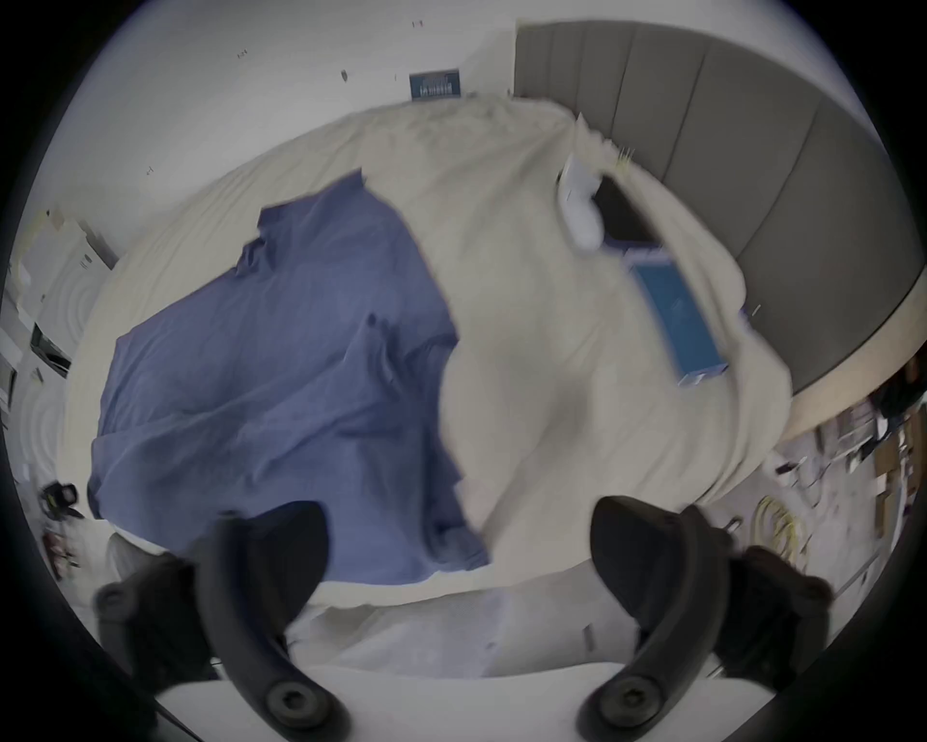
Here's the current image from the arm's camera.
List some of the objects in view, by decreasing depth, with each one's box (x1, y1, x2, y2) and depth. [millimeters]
1. white plastic object: [557, 154, 604, 252], 247 mm
2. blue box: [624, 245, 728, 386], 202 mm

